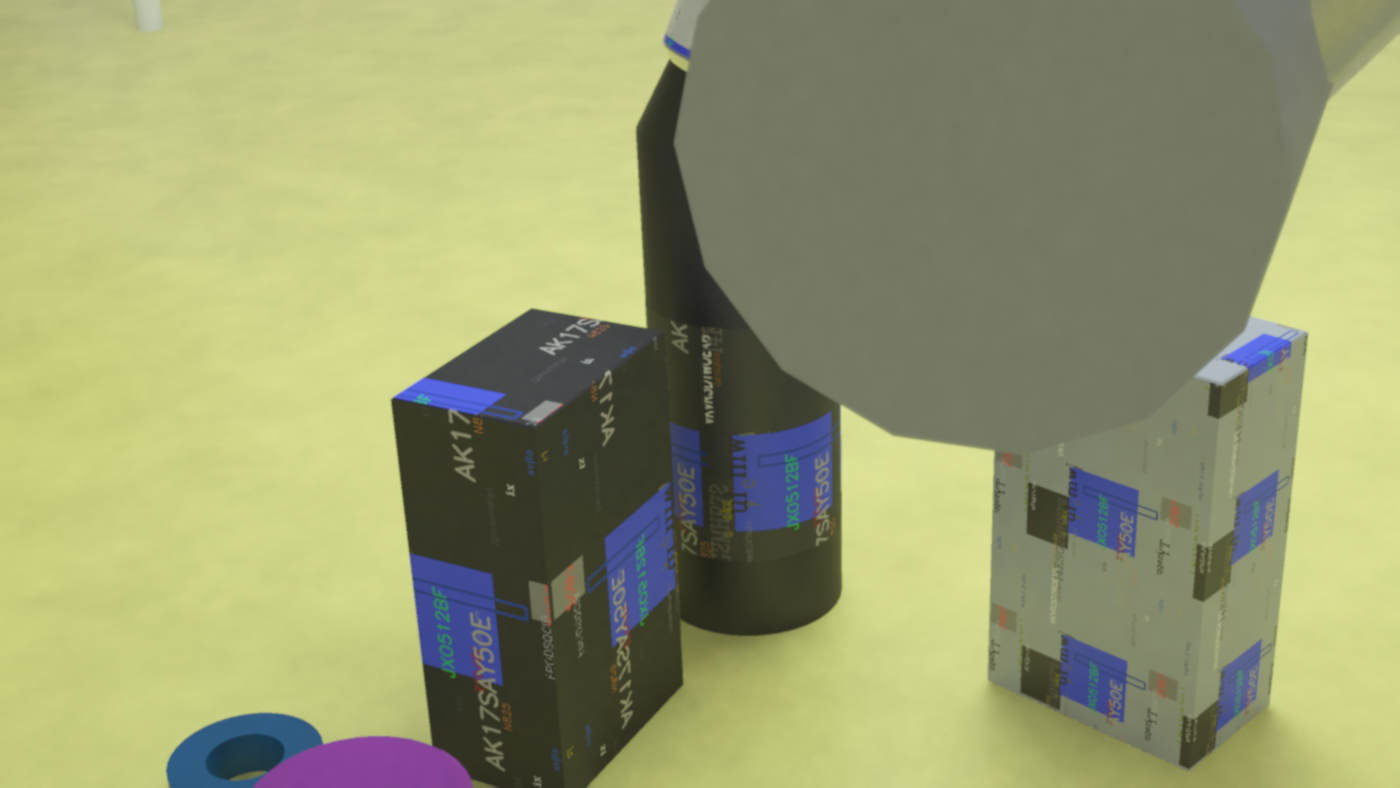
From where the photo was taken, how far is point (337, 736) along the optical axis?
812 mm

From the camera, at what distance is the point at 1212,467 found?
707mm

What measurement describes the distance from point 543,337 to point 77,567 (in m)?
0.34

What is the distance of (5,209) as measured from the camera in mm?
1487

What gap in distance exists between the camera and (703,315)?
809mm

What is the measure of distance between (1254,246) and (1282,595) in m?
0.63

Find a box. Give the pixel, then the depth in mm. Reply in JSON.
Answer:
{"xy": [1155, 557], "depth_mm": 740}

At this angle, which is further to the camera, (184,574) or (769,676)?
(184,574)

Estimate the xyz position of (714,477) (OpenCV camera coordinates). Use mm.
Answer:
(7, 37, 841)

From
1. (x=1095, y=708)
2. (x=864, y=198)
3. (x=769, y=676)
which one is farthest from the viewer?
(x=769, y=676)

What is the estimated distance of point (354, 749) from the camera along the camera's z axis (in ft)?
2.02

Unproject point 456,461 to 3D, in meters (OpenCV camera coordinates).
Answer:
(-0.092, 0.026, 0.712)

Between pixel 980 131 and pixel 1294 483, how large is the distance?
0.73 metres

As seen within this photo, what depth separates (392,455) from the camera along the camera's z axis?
106.0 centimetres

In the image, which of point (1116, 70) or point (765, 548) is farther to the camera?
point (765, 548)

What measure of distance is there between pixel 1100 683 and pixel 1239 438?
0.428ft

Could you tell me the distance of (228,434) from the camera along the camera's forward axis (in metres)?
1.09

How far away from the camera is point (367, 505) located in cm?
100.6
